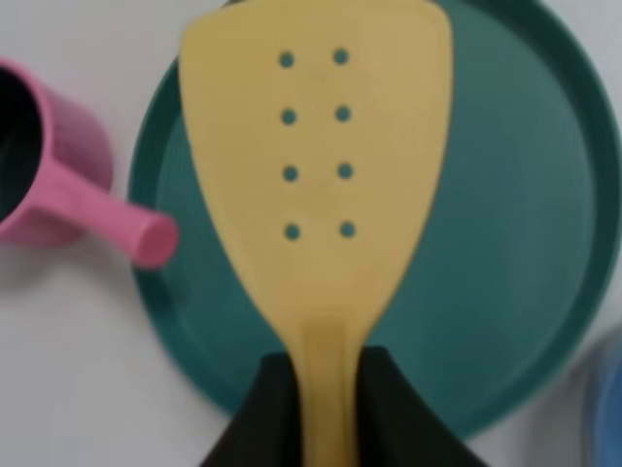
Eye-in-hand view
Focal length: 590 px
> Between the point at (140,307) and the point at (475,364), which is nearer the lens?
the point at (475,364)
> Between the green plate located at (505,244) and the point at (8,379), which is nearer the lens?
the green plate located at (505,244)
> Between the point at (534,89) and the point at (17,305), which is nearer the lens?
the point at (534,89)
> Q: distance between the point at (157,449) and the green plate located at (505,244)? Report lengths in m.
0.208 m
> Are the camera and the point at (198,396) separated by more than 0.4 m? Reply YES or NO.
NO
